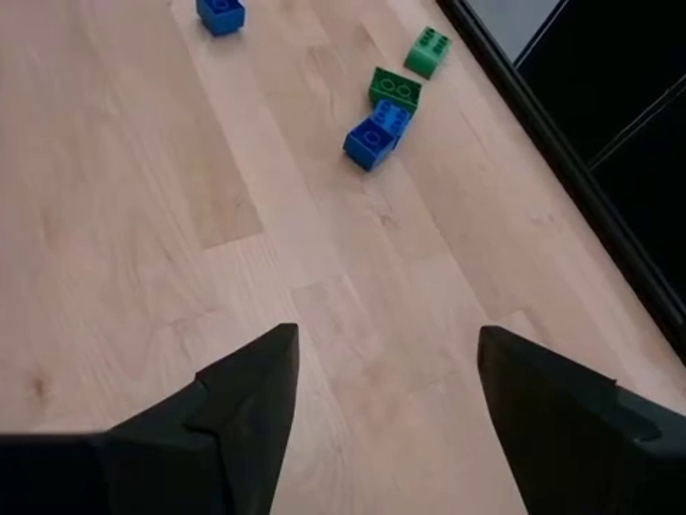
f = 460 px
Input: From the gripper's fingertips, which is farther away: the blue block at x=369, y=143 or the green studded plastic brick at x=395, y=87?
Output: The green studded plastic brick.
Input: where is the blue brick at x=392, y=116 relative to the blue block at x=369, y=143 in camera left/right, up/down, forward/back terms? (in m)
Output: 0.02 meters to the right / 0.03 meters up / 0.03 meters forward.
